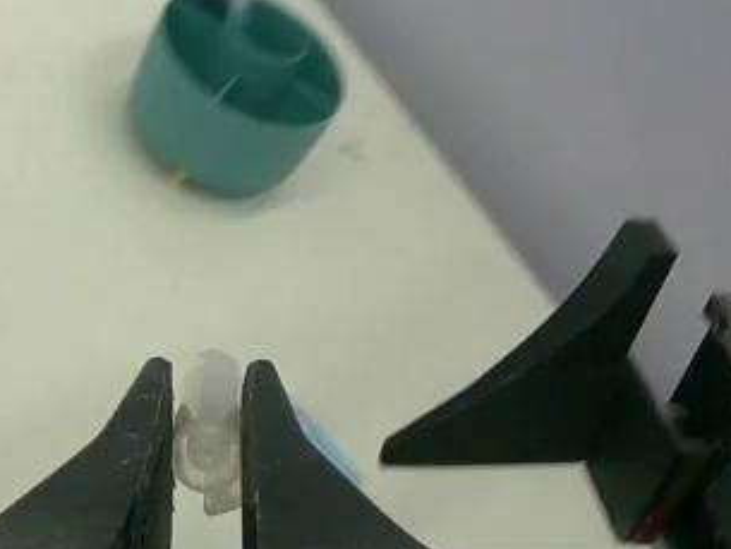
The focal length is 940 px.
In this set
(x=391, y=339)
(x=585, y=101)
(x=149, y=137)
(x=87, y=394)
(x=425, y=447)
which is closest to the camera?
(x=425, y=447)

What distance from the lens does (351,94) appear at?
882 mm

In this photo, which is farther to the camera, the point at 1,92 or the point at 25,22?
the point at 25,22

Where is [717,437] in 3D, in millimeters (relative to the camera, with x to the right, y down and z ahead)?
(106, 49, 296)

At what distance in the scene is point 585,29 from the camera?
82.5cm

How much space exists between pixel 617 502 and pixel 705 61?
53.1cm

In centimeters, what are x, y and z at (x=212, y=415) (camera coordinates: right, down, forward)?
(-2.4, 2.2, 14.3)

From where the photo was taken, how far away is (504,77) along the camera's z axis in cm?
88.7

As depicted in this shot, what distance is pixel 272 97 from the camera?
687mm

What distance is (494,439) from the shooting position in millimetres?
346

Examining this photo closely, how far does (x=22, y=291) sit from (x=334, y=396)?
22.6 centimetres

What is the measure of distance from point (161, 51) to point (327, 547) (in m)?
0.60

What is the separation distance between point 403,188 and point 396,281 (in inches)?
4.36

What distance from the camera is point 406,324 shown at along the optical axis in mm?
740

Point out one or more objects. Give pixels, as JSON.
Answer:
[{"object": "small light-blue highlighter", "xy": [324, 444]}]

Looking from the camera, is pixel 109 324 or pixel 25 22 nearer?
pixel 109 324

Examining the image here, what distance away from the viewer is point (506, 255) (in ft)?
2.82

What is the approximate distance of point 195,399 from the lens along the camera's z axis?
0.15 metres
